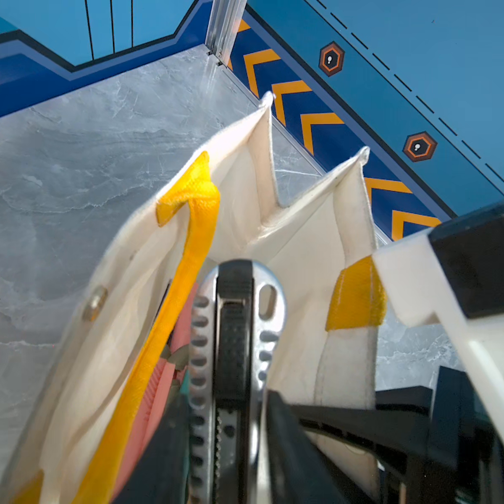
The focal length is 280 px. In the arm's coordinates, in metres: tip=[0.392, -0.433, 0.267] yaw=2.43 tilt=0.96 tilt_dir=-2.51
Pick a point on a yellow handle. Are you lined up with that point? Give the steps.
Yellow handle: at (195, 191)
Spot straight below the gripper: (229, 406)
Gap right in the image ≈ -0.017 m
Gap up in the image ≈ 0.072 m
Image right, in the arm's axes = (cos(yaw), sin(yaw)) = (cos(2.43), sin(2.43)) = (-0.757, 0.653)
Image up, in the arm's axes = (-sin(yaw), cos(yaw)) = (-0.653, -0.757)
Move = gap right × image right + gap up × image up = -0.017 × (-0.757, 0.653) + 0.072 × (-0.653, -0.757) = (-0.034, -0.066) m
New position = tip + move = (0.392, -0.433) + (-0.034, -0.066) = (0.358, -0.499) m
Length of the move = √((-0.034)² + (-0.066)²) = 0.074 m
Lined up (within 0.02 m)? 0.074 ≥ 0.02, so no
